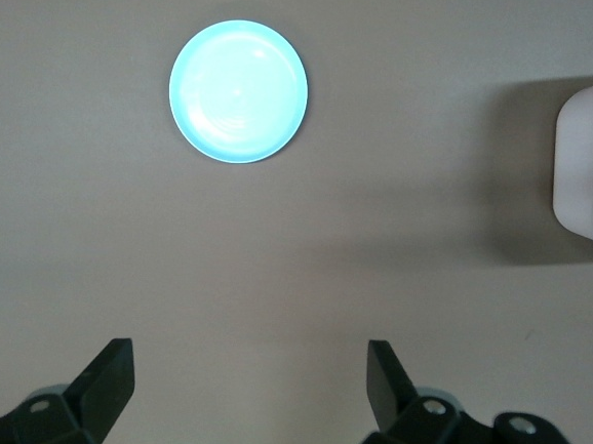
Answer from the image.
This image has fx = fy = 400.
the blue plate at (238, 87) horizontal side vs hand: left
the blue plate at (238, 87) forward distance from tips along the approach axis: 40.0 centimeters
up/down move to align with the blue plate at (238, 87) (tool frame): up: 20.0 centimeters
